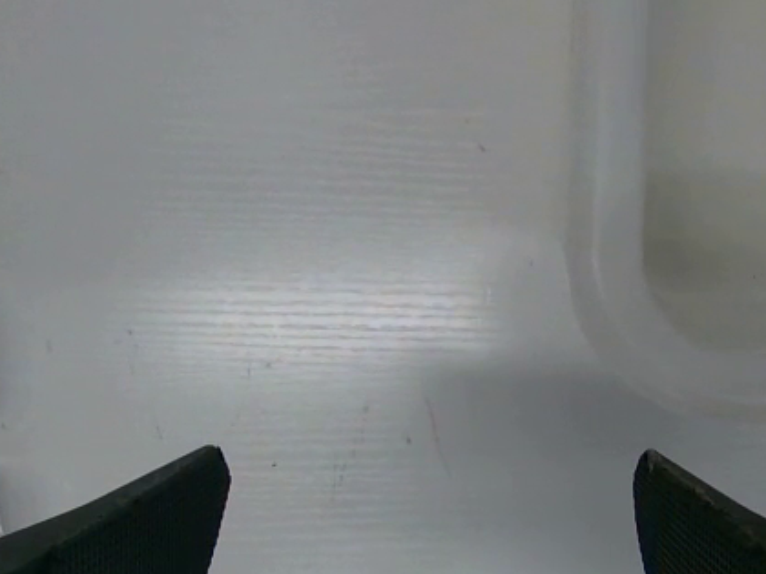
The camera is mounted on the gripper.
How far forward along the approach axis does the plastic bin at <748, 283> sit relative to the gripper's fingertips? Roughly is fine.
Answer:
136 mm
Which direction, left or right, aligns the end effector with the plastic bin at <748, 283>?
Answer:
right
